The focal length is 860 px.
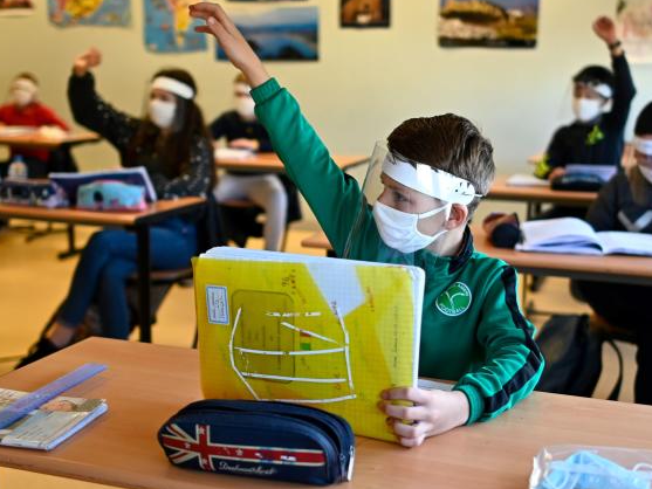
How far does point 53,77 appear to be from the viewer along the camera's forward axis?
7.19 metres

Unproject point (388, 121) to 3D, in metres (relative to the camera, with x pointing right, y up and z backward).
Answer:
(0.45, 0.89, -6.24)

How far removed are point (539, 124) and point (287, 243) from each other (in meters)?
1.90

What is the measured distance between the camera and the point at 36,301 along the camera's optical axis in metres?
4.55

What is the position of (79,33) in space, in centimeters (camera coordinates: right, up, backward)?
(-197, 169, -701)

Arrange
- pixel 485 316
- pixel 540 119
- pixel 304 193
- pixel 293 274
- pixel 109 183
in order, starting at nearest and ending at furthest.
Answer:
pixel 293 274 → pixel 485 316 → pixel 304 193 → pixel 109 183 → pixel 540 119

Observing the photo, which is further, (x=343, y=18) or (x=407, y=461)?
(x=343, y=18)

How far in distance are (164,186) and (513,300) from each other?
223 centimetres

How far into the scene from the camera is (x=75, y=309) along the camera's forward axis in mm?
3137

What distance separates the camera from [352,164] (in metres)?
4.43

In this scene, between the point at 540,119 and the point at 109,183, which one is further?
the point at 540,119

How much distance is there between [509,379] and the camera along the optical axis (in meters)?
1.29

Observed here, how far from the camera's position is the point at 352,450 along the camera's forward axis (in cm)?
112

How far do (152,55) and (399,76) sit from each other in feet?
6.60

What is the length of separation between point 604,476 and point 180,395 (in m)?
0.68

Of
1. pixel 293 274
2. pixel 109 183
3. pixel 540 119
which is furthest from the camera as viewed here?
pixel 540 119

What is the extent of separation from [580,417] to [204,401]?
573mm

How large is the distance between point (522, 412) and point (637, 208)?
1.67 m

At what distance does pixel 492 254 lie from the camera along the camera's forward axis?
250 centimetres

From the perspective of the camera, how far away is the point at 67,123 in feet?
23.5

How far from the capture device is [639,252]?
2.41 metres

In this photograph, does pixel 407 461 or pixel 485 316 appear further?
pixel 485 316

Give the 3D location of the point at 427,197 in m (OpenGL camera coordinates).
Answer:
(0.17, 0.08, -1.40)
